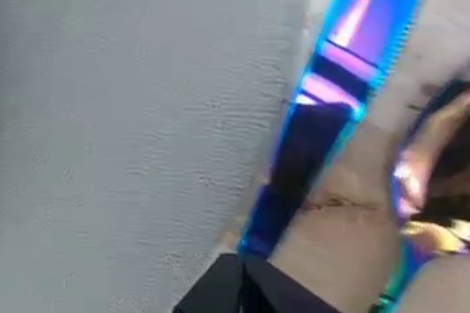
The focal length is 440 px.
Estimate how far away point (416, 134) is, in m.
0.116
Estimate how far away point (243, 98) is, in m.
0.128
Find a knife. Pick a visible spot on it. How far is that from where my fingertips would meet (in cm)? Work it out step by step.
Where the fingertips would meet: pixel (238, 269), depth ≈ 10.9 cm
Knife: pixel (372, 12), depth ≈ 11.8 cm
Forward = object depth - fingertip depth = 11.8 - 10.9 = 0.9 cm
Right of the fingertips ≈ 3.7 cm
Down from the fingertips ≈ -6.7 cm
Total distance = √(forward² + right² + down²) = √(0.9² + 3.7² + (-6.7)²) = 7.7 cm
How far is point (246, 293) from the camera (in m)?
0.089
